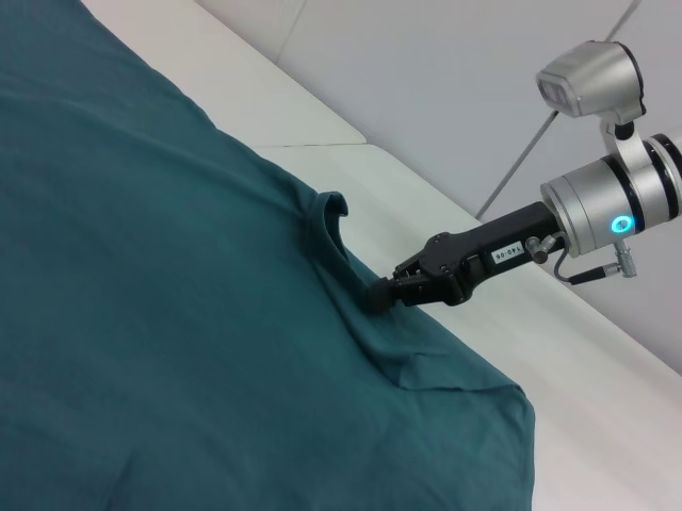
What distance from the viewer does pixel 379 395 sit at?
416mm

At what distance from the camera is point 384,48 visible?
2.892ft

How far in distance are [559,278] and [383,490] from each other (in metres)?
0.53

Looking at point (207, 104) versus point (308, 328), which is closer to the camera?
point (308, 328)

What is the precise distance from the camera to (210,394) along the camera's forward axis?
13.38 inches

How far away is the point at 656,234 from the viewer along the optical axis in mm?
753

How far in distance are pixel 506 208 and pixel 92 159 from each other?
0.53 meters

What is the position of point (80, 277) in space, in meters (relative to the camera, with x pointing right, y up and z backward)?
(-0.141, -0.010, -0.363)

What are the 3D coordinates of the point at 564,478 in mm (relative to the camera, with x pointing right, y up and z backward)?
(159, -152, -454)

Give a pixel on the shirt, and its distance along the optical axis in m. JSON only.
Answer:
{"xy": [160, 265], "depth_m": 0.410}

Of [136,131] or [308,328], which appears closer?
[308,328]

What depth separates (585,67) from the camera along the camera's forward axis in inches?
15.79

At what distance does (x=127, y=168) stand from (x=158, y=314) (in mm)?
163

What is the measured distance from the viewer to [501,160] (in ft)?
2.70

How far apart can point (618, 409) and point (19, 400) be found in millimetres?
510

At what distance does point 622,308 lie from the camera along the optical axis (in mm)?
792

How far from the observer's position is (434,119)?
86.2 centimetres

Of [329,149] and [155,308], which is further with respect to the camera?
[329,149]
